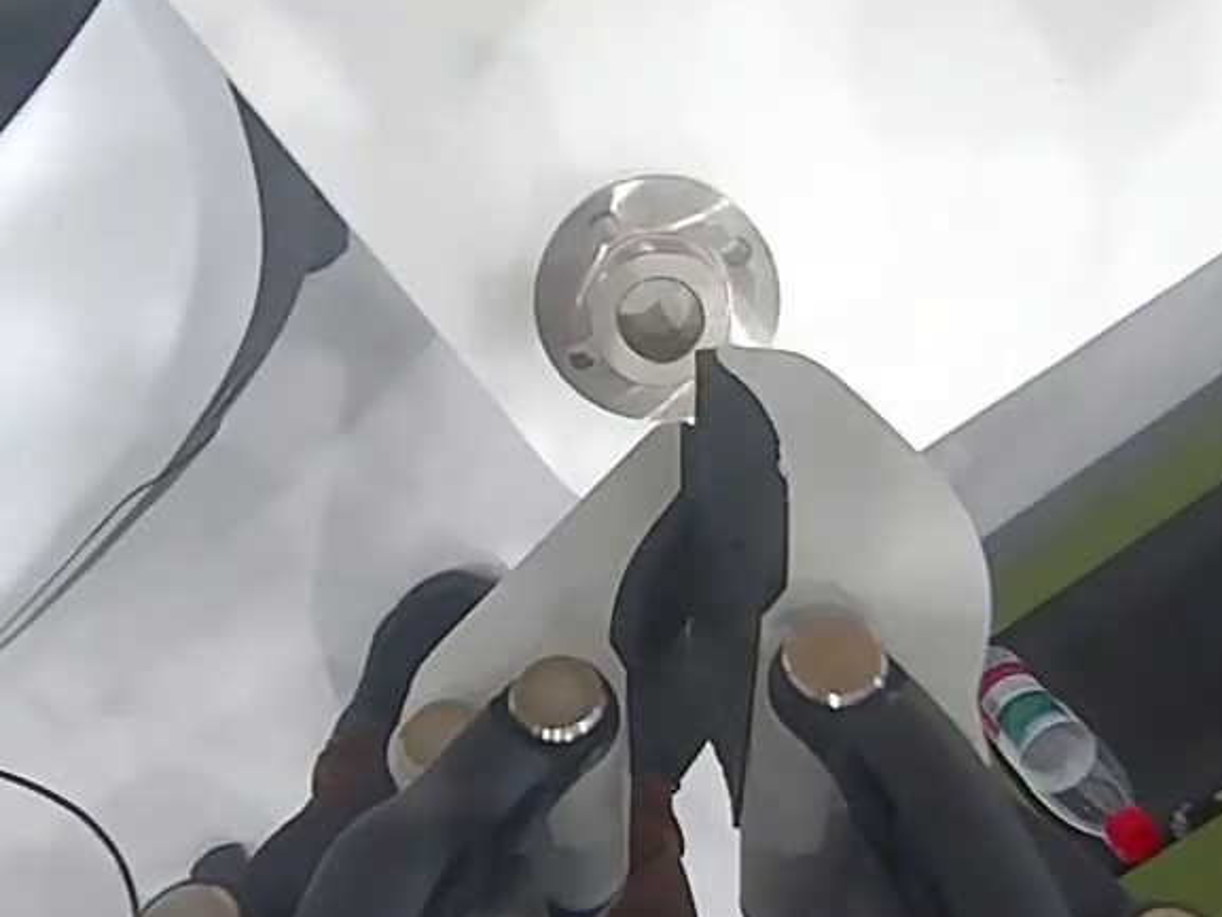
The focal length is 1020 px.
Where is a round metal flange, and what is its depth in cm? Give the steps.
Pixel: (655, 270)
Edges: (555, 364), (745, 219)
Apparent size = sqrt((745 - 555)**2 + (364 - 219)**2) = 239 px
Actual size ~ 5.5 cm
Depth = focal length * actual size / apparent size = 1020 * 5.5 / 239 = 23.5 cm
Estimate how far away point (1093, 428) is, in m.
0.940
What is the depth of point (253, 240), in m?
0.569
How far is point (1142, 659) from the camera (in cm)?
89.4
